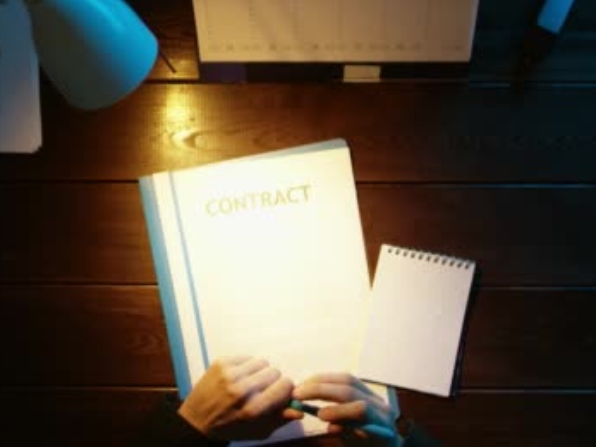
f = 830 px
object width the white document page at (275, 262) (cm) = 19.5
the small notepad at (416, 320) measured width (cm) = 9.5
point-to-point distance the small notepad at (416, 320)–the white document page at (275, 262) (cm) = 15.4
